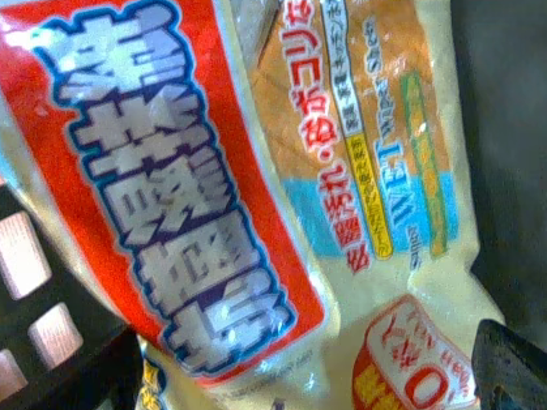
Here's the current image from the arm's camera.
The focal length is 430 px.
The depth at the spot at x=306, y=297 is 10.0 centimetres.
The distance separating the spot at x=94, y=8 and the spot at x=410, y=267 is roughly 9.3 centimetres.
In camera coordinates, the spot at x=47, y=212 has a depth of 8.4 centimetres.
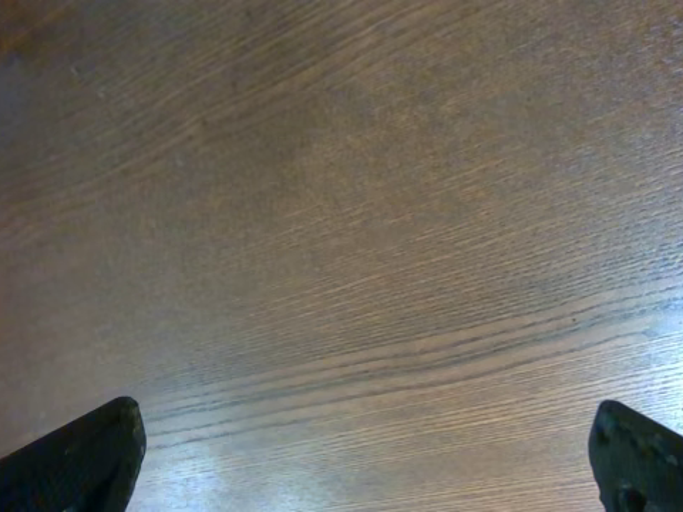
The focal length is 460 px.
The depth at the spot at x=535, y=77 is 20.5 centimetres.
The distance separating the spot at x=535, y=77 and the spot at x=51, y=319 is roughly 33.7 centimetres.
In camera coordinates, the spot at x=51, y=319 has a depth of 32.7 centimetres.
